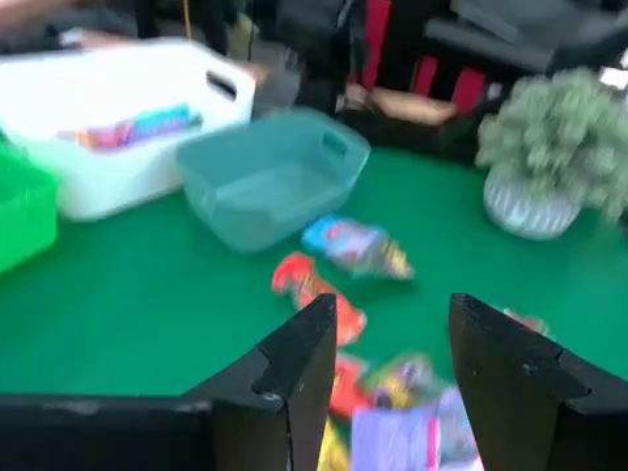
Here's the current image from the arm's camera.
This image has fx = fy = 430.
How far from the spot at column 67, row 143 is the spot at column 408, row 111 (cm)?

Around 42.8 cm

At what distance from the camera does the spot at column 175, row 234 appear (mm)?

Around 353 mm

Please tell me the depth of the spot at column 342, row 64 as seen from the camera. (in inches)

Around 17.7 in

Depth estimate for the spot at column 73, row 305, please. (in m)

Around 0.291 m

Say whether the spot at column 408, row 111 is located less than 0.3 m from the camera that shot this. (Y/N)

N

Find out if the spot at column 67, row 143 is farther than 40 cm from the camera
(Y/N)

N

